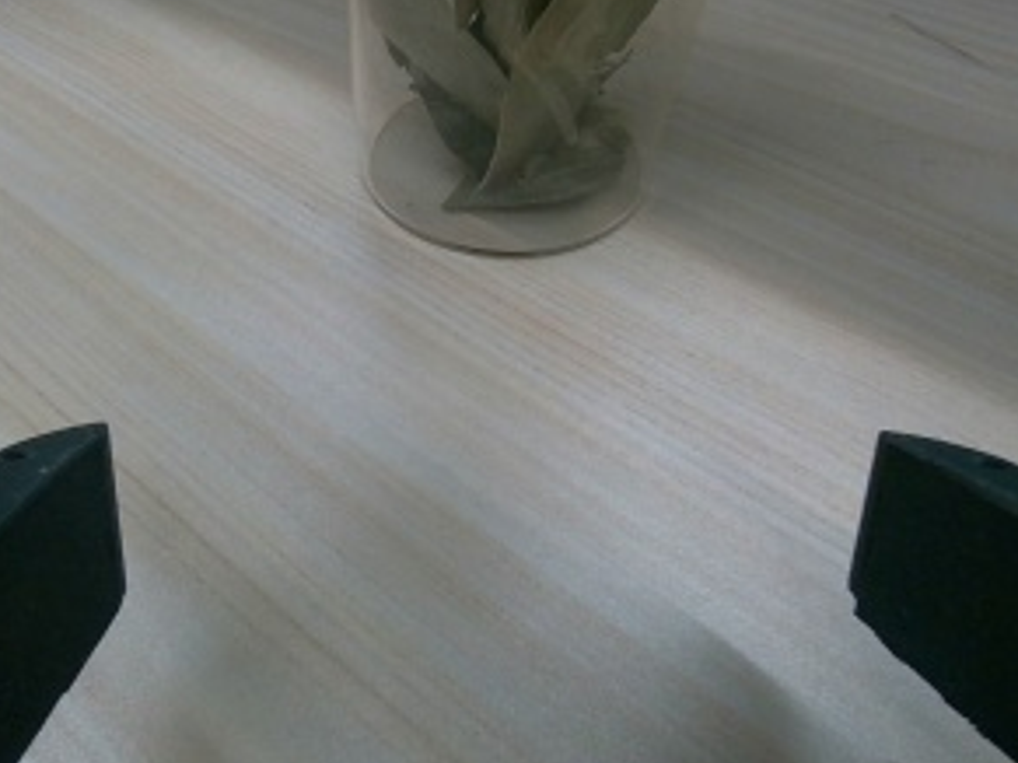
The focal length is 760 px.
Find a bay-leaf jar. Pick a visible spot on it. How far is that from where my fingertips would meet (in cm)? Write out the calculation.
Where the fingertips would meet: at (475, 442), depth ≈ 11.2 cm
Bay-leaf jar: at (515, 71), depth ≈ 13.2 cm
Forward = object depth - fingertip depth = 13.2 - 11.2 = 2.0 cm
Right of the fingertips ≈ 0.9 cm
Down from the fingertips ≈ -6.3 cm
Distance = √(forward² + right² + down²) = √(2.0² + 0.9² + (-6.3)²) = 6.7 cm
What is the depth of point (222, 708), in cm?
10.6
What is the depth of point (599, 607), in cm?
11.4
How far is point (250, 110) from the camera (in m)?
0.186
